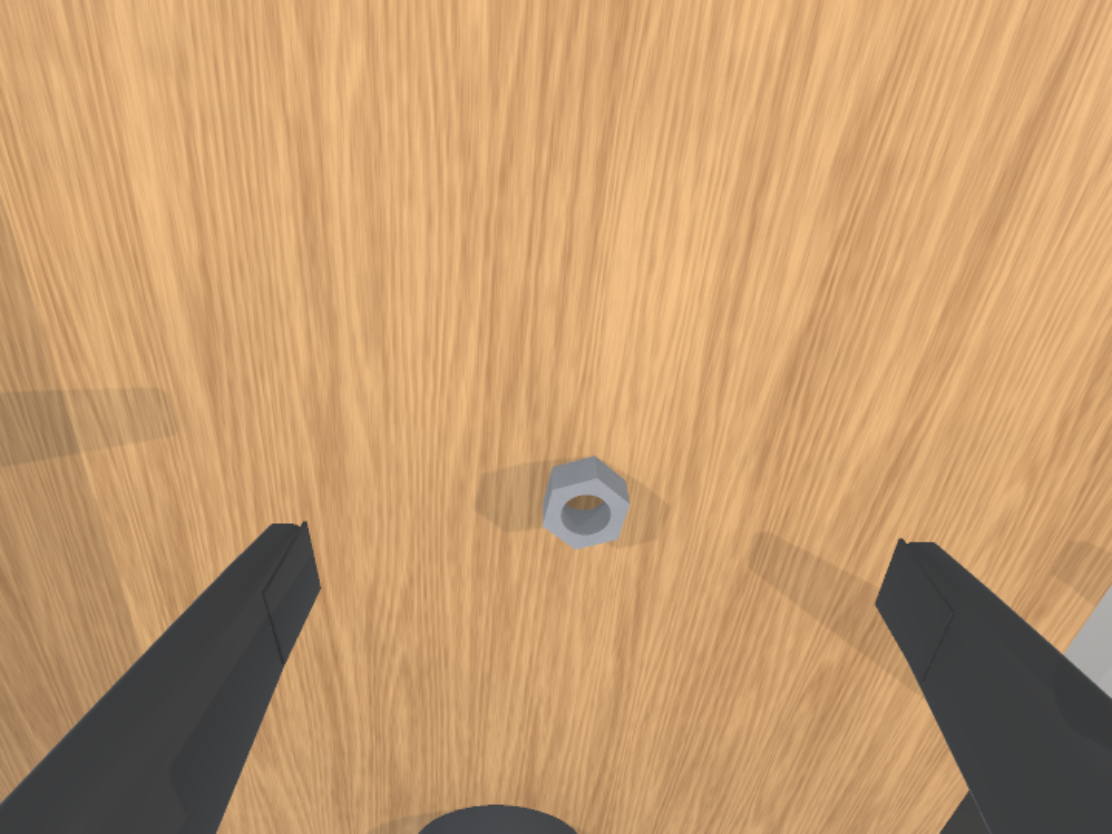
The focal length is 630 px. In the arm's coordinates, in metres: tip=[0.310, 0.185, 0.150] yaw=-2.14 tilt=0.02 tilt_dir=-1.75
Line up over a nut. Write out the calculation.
Nut: pixel (592, 519)
Spot straight below the gripper: (579, 348)
Gap right in the image ≈ 0.007 m
Gap up in the image ≈ -0.059 m
Image right, in the arm's axes = (cos(yaw), sin(yaw)) = (cos(-2.14), sin(-2.14)) = (-0.539, -0.842)
Image up, in the arm's axes = (-sin(yaw), cos(yaw)) = (0.842, -0.539)
Move = gap right · image right + gap up · image up = 0.007 · (-0.539, -0.842) + (-0.059) · (0.842, -0.539) = (-0.053, 0.026) m
Target = tip + move = (0.310, 0.185) + (-0.053, 0.026) = (0.257, 0.211) m
Distance to move = √((-0.053)² + 0.026²) = 0.059 m
Lined up before the move (within 0.02 m)? 0.059 ≥ 0.02, so no
